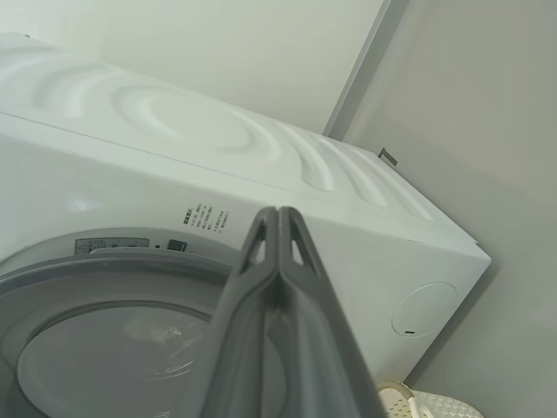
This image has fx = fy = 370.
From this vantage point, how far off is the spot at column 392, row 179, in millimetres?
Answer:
Depth: 742 millimetres.
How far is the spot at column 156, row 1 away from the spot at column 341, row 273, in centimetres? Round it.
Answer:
It comes to 76 centimetres.
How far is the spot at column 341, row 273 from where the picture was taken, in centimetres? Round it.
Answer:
Looks like 48 centimetres.
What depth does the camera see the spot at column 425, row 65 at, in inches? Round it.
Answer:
33 inches from the camera.
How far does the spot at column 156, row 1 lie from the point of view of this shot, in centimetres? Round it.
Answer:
It's about 83 centimetres away.
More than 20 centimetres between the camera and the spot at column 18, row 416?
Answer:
Yes.
